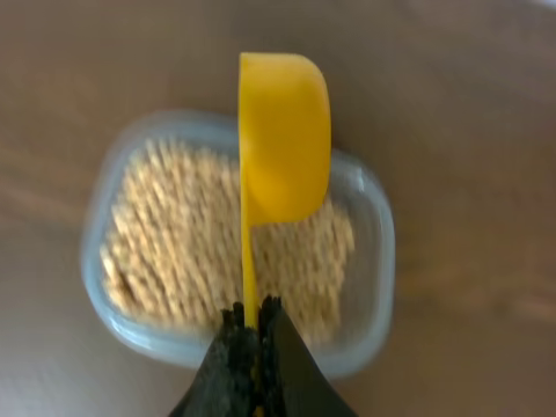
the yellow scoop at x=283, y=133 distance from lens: 120 mm
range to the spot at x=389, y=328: 290 mm
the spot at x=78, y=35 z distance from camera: 268 mm
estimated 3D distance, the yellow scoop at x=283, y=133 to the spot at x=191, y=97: 189 mm
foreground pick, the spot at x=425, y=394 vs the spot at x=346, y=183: the spot at x=346, y=183
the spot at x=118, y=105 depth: 265 mm
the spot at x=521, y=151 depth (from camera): 382 mm
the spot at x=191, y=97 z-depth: 285 mm
